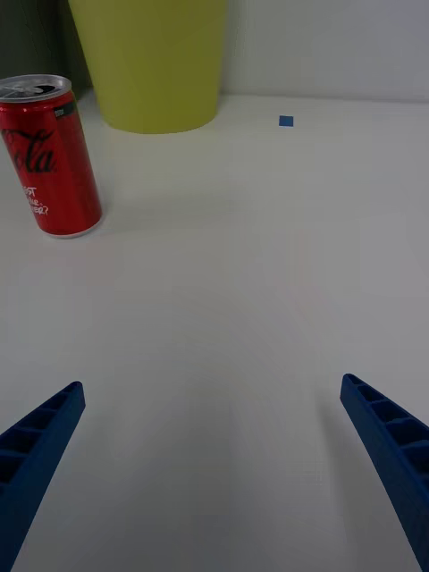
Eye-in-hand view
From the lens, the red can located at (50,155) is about 0.23 m away.
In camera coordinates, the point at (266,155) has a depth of 0.39 m.
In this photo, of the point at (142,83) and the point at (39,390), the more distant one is the point at (142,83).
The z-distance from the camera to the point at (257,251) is 0.27 m.
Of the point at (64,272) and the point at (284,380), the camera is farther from the point at (64,272).
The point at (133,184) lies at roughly 0.34 m from the camera.
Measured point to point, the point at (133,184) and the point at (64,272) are 0.13 m apart.
